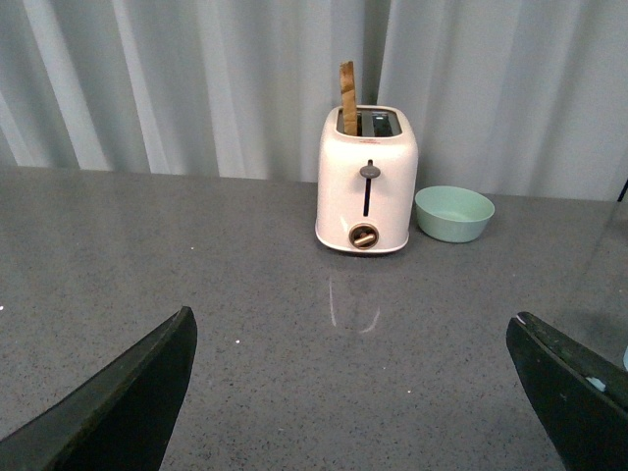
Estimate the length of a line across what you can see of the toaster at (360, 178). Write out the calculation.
True span: about 12.4 cm
Edges: (318, 176), (414, 182)
Span in the image = sqrt((414 - 318)^2 + (182 - 176)^2) = 96 px
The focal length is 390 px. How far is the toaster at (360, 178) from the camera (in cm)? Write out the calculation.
Distance = focal length * true span / span in the image = 390 * 12.4 / 96 = 50.4 cm
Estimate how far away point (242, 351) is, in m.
0.408
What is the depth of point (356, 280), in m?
0.515
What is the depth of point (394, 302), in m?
0.477
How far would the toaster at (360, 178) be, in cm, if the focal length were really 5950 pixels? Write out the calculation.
Distance = focal length * true span / span in the image = 5950 * 12.4 / 96 = 768.5 cm
